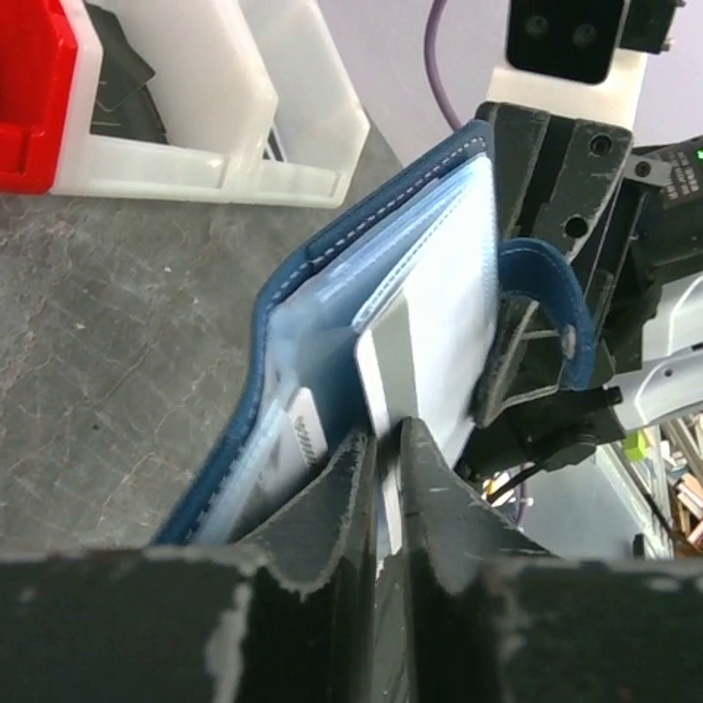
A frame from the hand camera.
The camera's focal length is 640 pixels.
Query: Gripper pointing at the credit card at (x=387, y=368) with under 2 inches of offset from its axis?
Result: yes
